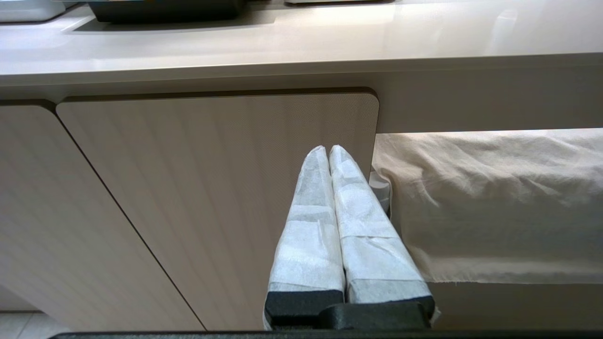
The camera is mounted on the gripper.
What distance separates the spot at pixel (183, 283) from the cabinet door at (212, 198)? Roughly is fine.
320 millimeters.
What's the range from the camera to the cabinet door at (212, 198)? Roughly is fine.
493 millimeters.
Is the spot at pixel (531, 32) less than 200 millimeters out from the lens? Return a boolean.
False
